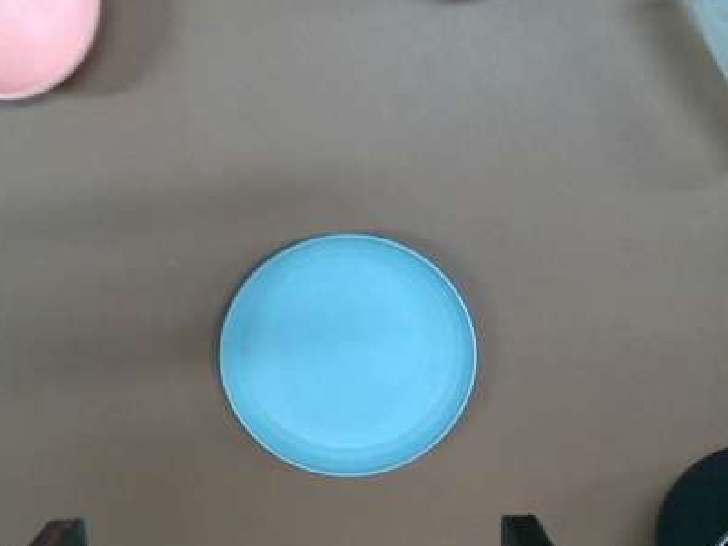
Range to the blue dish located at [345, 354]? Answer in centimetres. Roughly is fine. 57
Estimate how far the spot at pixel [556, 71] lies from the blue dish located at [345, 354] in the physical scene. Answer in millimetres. 272
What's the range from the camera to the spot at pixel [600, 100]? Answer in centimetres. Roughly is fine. 53
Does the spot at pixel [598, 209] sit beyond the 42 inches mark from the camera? No
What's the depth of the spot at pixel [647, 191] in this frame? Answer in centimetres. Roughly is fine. 55
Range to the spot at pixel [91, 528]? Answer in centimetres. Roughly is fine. 61
